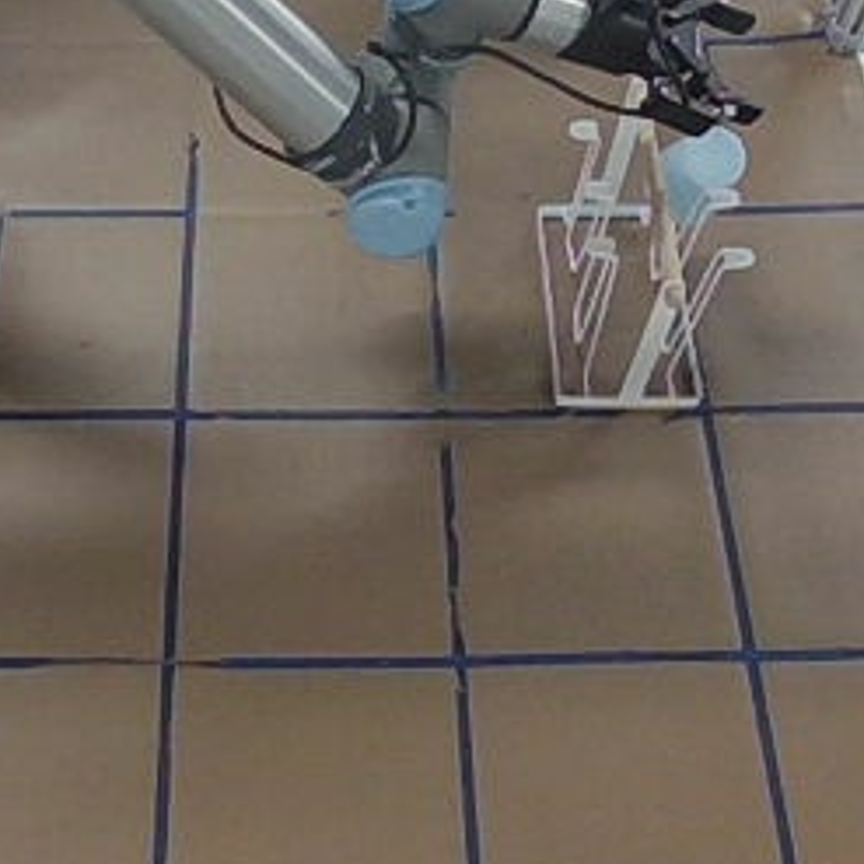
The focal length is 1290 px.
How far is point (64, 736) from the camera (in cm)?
103.3
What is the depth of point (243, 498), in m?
1.14
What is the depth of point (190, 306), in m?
1.24
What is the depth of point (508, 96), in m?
1.38
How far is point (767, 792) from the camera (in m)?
1.00
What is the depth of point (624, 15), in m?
0.98
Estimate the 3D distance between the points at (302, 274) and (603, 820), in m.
0.58
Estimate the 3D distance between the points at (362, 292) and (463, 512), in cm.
25.6
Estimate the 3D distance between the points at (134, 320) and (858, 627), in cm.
70.0
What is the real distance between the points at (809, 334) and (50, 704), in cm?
77.4
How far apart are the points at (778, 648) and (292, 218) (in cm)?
61.4
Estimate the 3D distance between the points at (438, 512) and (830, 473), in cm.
35.1
